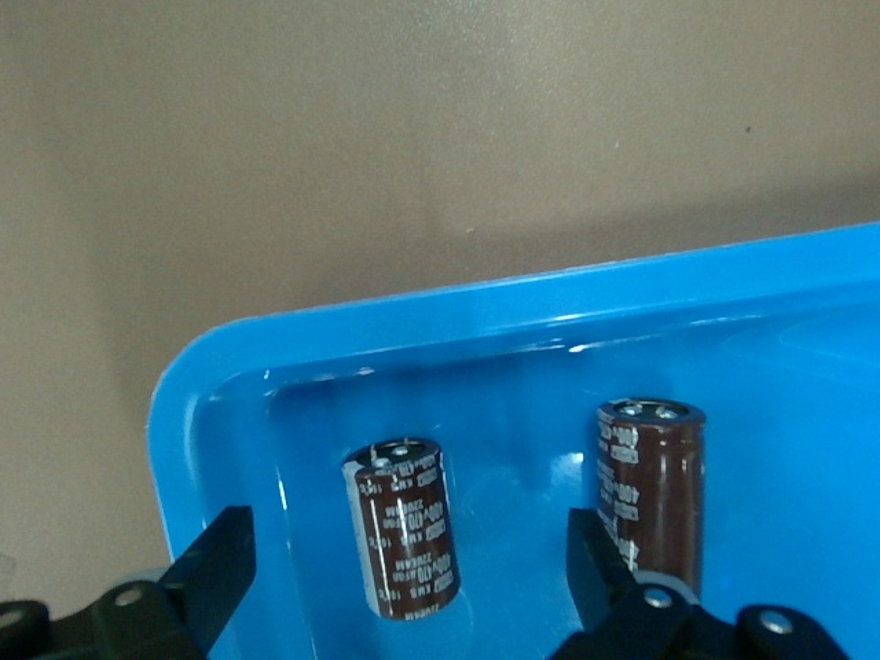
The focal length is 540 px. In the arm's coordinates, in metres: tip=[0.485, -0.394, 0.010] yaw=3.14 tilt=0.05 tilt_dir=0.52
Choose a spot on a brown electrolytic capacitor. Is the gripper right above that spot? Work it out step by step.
Brown electrolytic capacitor: pixel (406, 530)
Where the gripper would land: (410, 537)
Offset right in the picture ≈ 0.001 m
Offset up in the picture ≈ 0.009 m
Picture right, in the arm's axes = (cos(yaw), sin(yaw)) = (cos(3.14), sin(3.14)) = (-1.000, 0.002)
Picture up, in the arm's axes = (-sin(yaw), cos(yaw)) = (-0.002, -1.000)
Move = offset right · picture right + offset up · picture up = 0.001 · (-1.000, 0.002) + 0.009 · (-0.002, -1.000) = (-0.001, -0.009) m
New position = tip + move = (0.485, -0.394) + (-0.001, -0.009) = (0.484, -0.403) m
Distance to move = √((-0.001)² + (-0.009)²) = 0.009 m
Lined up (within 0.02 m)? 0.009 < 0.02, so yes
